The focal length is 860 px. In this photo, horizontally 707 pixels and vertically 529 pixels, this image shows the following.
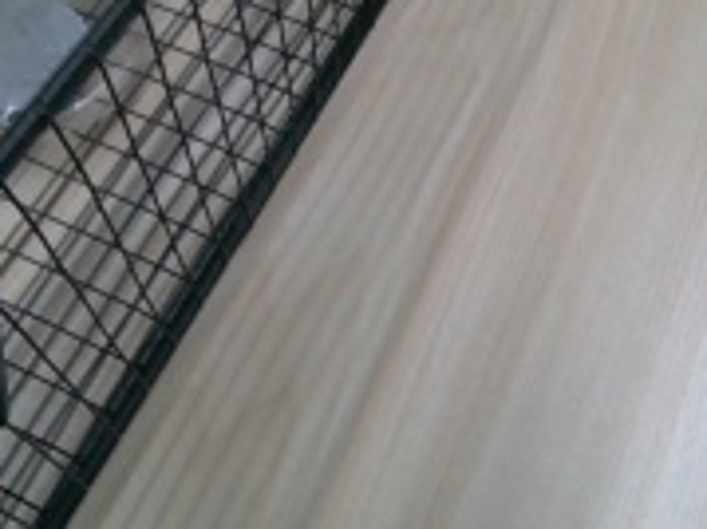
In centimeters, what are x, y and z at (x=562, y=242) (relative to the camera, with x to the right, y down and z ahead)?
(5.7, -0.6, 23.4)

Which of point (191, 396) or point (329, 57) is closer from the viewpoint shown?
point (191, 396)

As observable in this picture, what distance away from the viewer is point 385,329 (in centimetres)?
22.3

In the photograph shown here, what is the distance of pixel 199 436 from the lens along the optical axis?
0.211 meters

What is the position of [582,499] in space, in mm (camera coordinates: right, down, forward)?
(53, 54, 204)

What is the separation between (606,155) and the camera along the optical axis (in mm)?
246

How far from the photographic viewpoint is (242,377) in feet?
0.715

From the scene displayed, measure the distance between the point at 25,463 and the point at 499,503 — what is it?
112 millimetres

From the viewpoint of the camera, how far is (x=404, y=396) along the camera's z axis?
0.705 ft

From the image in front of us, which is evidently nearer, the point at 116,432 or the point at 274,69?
the point at 116,432

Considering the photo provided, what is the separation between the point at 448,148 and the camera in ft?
0.815

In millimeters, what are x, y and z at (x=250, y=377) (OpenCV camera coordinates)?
(-26, 28, 218)

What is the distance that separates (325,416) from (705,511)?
9.0 centimetres

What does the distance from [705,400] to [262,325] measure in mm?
112

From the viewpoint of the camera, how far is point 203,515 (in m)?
0.203

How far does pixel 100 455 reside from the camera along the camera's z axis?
0.674 feet

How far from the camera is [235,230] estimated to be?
0.234 metres

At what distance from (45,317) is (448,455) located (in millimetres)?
110

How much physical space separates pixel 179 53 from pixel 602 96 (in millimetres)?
131

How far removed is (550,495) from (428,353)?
1.74 inches

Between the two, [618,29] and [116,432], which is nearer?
[116,432]
